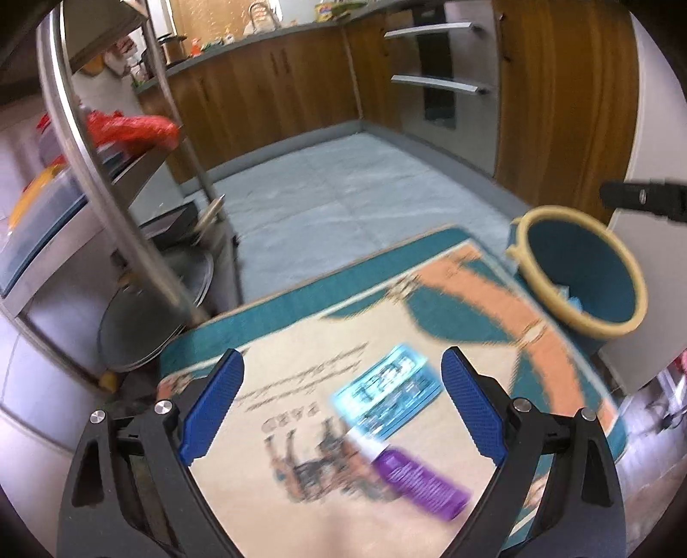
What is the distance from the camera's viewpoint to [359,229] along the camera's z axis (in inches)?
32.05

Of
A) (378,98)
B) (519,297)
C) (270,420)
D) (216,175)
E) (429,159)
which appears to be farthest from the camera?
(216,175)

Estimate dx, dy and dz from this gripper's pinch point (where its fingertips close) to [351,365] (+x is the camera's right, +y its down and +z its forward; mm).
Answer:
(13, 55, 146)

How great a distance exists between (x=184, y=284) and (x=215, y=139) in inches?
48.22

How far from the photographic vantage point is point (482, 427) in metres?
0.068

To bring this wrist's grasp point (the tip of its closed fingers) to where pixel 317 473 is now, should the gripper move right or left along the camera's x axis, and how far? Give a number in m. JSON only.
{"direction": "left", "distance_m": 0.021}

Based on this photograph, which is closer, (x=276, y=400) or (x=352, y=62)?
(x=276, y=400)

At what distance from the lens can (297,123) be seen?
134.6 cm

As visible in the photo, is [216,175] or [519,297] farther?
[216,175]

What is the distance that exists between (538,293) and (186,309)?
46.3 cm

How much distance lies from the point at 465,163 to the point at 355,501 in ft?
3.250

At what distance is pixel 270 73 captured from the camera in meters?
1.075

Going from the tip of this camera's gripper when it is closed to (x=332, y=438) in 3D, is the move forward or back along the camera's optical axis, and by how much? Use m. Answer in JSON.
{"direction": "forward", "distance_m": 0.093}

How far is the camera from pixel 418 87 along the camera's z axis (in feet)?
2.638

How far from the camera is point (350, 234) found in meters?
0.804

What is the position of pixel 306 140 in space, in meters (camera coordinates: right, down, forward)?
(-0.207, -0.857, 1.435)

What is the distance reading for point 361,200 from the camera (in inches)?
36.51

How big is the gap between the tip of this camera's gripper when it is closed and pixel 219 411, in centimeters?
6.7

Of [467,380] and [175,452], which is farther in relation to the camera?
[467,380]

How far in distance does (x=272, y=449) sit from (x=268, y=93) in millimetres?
1569

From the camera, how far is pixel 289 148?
4.709ft

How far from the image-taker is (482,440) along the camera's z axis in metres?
0.065

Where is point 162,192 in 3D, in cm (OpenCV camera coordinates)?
(-91.2, -45.9, 107.2)

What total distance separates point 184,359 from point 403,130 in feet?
4.070

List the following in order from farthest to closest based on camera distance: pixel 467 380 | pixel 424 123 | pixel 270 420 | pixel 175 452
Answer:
pixel 424 123, pixel 270 420, pixel 467 380, pixel 175 452

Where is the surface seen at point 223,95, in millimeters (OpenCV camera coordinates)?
(-637, -1014, 1066)

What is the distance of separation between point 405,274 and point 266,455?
0.275 m
